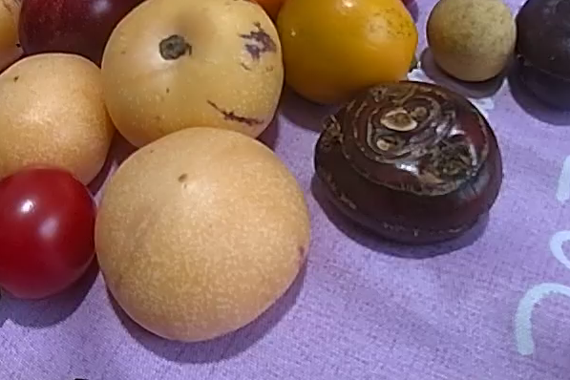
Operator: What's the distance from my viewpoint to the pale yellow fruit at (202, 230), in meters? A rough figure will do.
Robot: Roughly 0.11 meters from the viewpoint.
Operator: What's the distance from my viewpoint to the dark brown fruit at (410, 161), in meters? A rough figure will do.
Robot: Roughly 0.13 meters from the viewpoint.
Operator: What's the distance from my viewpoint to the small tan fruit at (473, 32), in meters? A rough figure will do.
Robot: Roughly 0.16 meters from the viewpoint.
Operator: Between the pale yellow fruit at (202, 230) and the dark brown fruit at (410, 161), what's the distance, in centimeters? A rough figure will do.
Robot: Looks like 5 centimeters.
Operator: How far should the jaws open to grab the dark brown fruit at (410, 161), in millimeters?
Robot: Probably around 39 millimeters.
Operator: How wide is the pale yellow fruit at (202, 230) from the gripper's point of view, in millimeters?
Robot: 45 millimeters, roughly.
